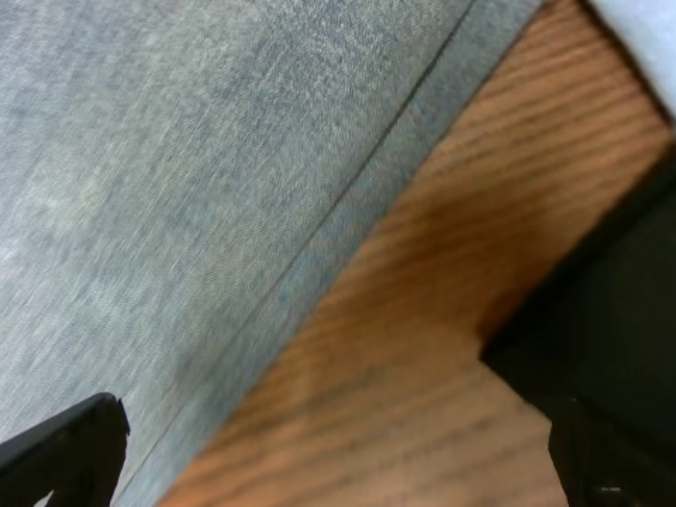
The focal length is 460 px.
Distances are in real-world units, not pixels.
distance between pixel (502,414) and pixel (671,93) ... 3.6 inches
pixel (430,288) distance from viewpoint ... 5.0 inches
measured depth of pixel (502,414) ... 5.0 inches
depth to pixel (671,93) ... 4.2 inches
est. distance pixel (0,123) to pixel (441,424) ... 6.4 inches
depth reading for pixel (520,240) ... 4.7 inches
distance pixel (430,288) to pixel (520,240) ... 1.1 inches
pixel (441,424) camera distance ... 5.1 inches
